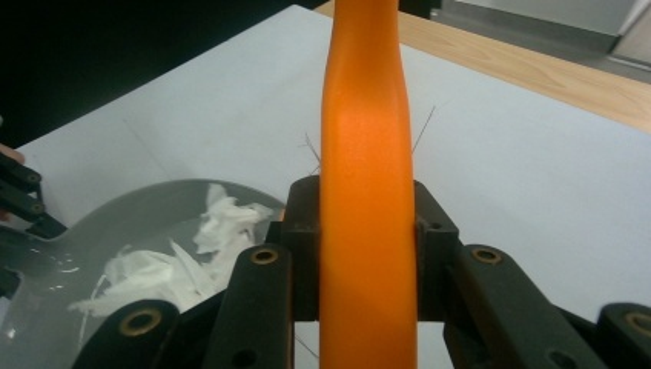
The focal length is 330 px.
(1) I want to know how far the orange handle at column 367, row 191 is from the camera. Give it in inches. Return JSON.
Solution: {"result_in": 3.2}
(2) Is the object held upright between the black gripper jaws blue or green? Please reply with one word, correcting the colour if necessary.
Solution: Orange.
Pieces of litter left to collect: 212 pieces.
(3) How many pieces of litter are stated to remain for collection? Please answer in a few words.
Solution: 212 pieces.
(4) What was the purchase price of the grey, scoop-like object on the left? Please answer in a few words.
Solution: The photo cannot show that.
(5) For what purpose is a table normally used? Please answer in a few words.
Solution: Supporting objects at working height.
